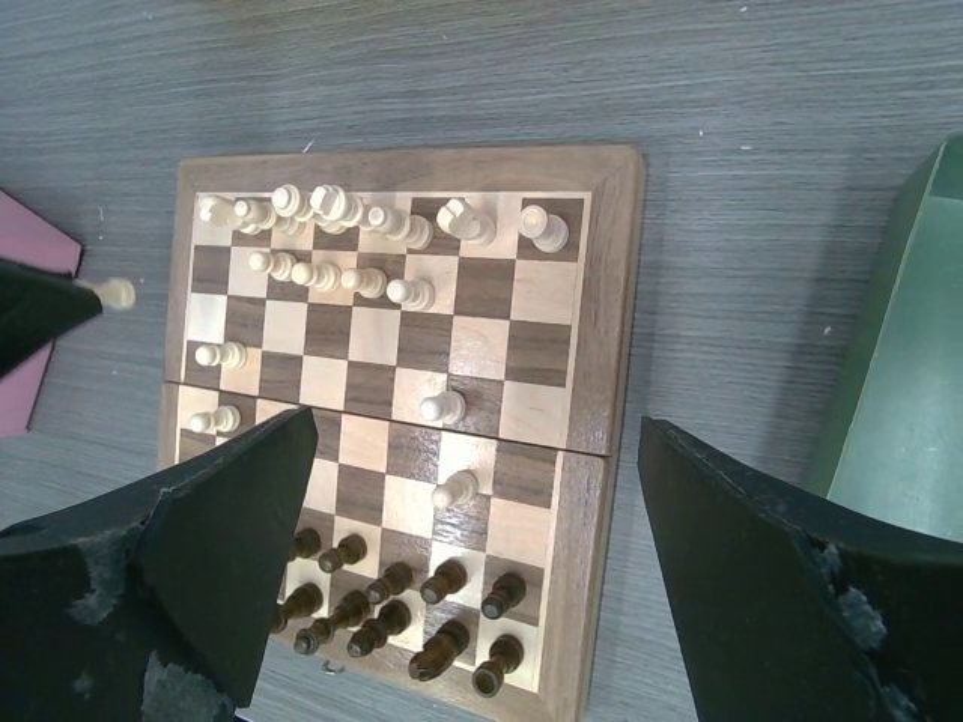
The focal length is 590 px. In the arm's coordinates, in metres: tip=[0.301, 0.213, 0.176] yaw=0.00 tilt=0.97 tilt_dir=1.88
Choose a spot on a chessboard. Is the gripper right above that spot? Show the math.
Chessboard: at (522, 331)
Going straight down, the gripper lands at: (595, 407)
Gap right in the picture ≈ -0.035 m
Gap up in the picture ≈ 0.035 m
Picture right, in the arm's axes = (cos(yaw), sin(yaw)) = (cos(0.00), sin(0.00)) = (1.000, 0.000)
Picture up, in the arm's axes = (-sin(yaw), cos(yaw)) = (0.000, 1.000)
Move = gap right × picture right + gap up × picture up = -0.035 × (1.000, 0.000) + 0.035 × (0.000, 1.000) = (-0.035, 0.035) m
New position = tip + move = (0.301, 0.213) + (-0.035, 0.035) = (0.266, 0.248) m
Distance to move = √((-0.035)² + 0.035²) = 0.049 m
Lined up (within 0.02 m)? 0.049 ≥ 0.02, so no
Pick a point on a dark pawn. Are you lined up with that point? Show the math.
Dark pawn: at (393, 620)
Going straight down, the gripper lands at: (595, 407)
Gap right in the picture ≈ -0.102 m
Gap up in the picture ≈ -0.112 m
Picture right, in the arm's axes = (cos(yaw), sin(yaw)) = (cos(0.00), sin(0.00)) = (1.000, 0.000)
Picture up, in the arm's axes = (-sin(yaw), cos(yaw)) = (0.000, 1.000)
Move = gap right × picture right + gap up × picture up = -0.102 × (1.000, 0.000) + (-0.112) × (0.000, 1.000) = (-0.102, -0.112) m
New position = tip + move = (0.301, 0.213) + (-0.102, -0.112) = (0.199, 0.101) m
Distance to move = √((-0.102)² + (-0.112)²) = 0.151 m
Lined up (within 0.02 m)? 0.151 ≥ 0.02, so no
